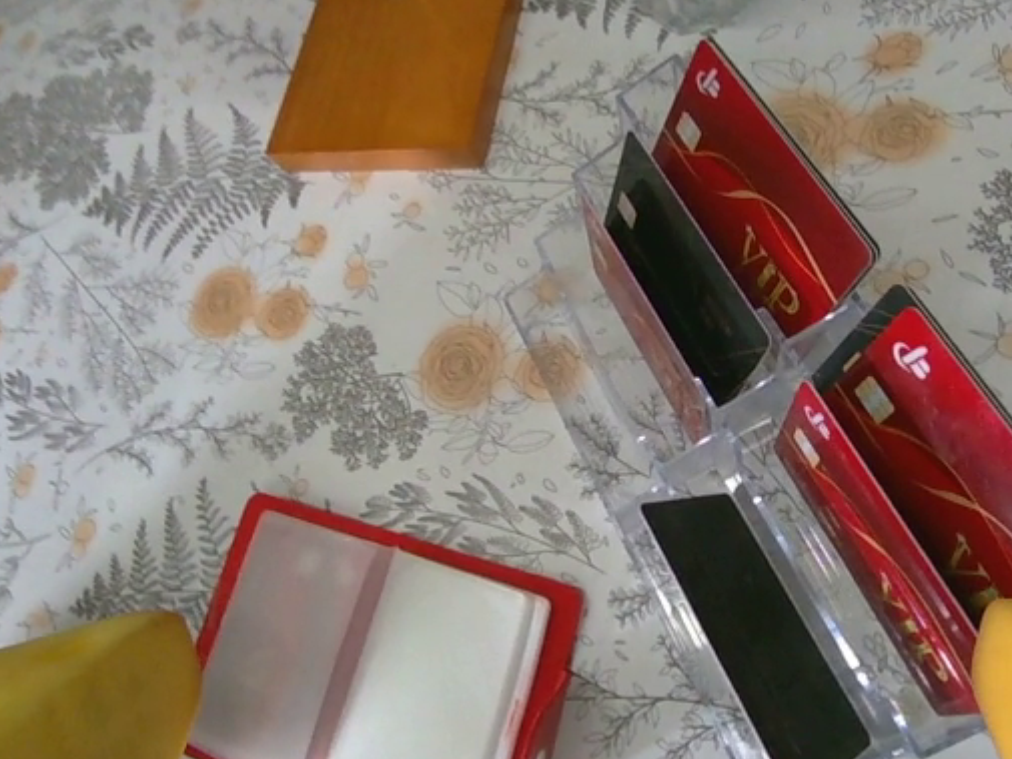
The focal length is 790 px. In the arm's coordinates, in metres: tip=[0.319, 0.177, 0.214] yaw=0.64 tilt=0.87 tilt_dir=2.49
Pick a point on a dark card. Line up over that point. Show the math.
Dark card: at (804, 719)
Where the gripper would land: (740, 656)
Offset right in the image ~ 0.013 m
Offset up in the image ~ -0.017 m
Image right, in the arm's axes = (cos(yaw), sin(yaw)) = (cos(0.64), sin(0.64)) = (0.802, 0.597)
Image up, in the arm's axes = (-sin(yaw), cos(yaw)) = (-0.597, 0.802)
Move = offset right * image right + offset up * image up = 0.013 * (0.802, 0.597) + (-0.017) * (-0.597, 0.802) = (0.021, -0.006) m
Goal = tip + move = (0.319, 0.177) + (0.021, -0.006) = (0.340, 0.171) m
Length of the move = sqrt(0.021**2 + (-0.006)**2) = 0.022 m
Lined up before moving (within 0.02 m)? 0.022 >= 0.02, so no
